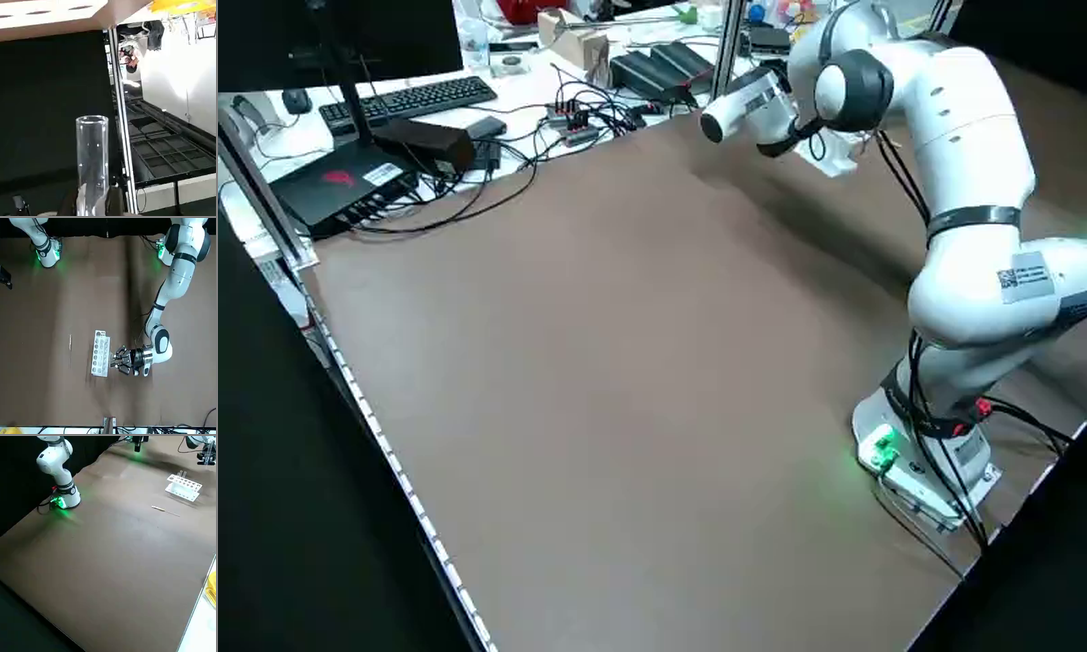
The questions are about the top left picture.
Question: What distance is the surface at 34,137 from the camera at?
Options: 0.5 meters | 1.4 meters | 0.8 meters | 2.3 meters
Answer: 1.4 meters

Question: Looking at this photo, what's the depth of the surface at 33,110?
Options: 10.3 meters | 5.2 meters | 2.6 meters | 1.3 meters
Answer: 1.3 meters

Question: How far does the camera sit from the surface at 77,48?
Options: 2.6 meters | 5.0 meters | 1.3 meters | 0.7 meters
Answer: 1.3 meters

